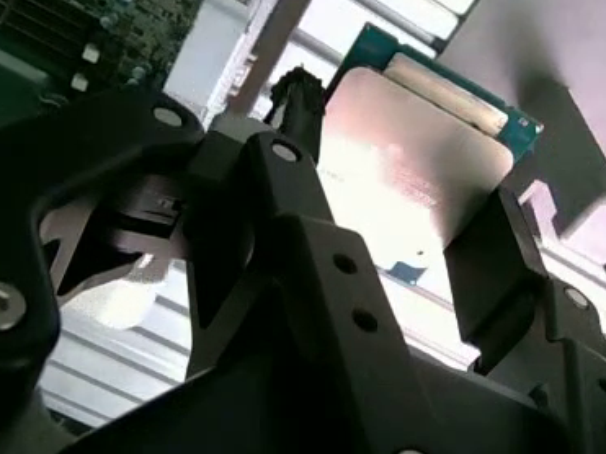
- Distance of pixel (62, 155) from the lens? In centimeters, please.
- 9.1 cm.
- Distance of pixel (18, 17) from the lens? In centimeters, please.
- 37.6 cm.
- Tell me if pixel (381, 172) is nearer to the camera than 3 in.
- No.
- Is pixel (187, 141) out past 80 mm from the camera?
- Yes.
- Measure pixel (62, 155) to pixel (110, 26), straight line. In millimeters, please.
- 306 mm.
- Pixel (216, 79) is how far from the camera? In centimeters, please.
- 22.2 cm.
